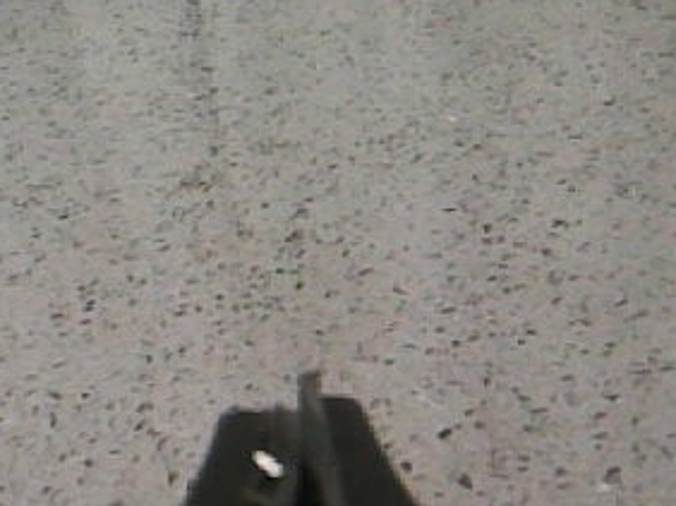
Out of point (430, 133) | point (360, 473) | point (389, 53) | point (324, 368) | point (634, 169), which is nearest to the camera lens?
point (360, 473)

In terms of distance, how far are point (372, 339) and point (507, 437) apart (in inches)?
1.40

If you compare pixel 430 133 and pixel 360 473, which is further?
pixel 430 133

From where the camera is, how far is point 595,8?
33.8cm

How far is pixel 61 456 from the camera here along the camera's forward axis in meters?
0.210

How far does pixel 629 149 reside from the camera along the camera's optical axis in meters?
0.275

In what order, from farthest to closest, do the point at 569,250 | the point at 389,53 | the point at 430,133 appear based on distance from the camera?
the point at 389,53, the point at 430,133, the point at 569,250

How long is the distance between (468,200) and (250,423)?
162 mm

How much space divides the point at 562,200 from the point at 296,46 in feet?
0.351

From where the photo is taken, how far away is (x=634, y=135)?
0.280 metres

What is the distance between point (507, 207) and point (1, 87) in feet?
0.510

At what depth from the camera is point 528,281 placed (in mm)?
239

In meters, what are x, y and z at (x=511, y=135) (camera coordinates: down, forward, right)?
(-0.028, 0.286, 0.042)

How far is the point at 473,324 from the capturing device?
0.754 ft

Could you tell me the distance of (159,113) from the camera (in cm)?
31.0

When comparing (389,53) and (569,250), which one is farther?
(389,53)

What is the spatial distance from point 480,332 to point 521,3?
14.9 cm

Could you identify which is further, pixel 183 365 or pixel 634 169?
pixel 634 169

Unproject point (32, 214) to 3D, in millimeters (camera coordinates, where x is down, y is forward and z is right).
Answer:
(-9, 276, -72)

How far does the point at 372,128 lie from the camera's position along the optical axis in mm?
294

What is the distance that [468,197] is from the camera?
0.266m

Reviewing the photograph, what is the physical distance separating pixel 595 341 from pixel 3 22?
0.755ft

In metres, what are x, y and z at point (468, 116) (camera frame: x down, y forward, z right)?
(-0.034, 0.295, 0.033)
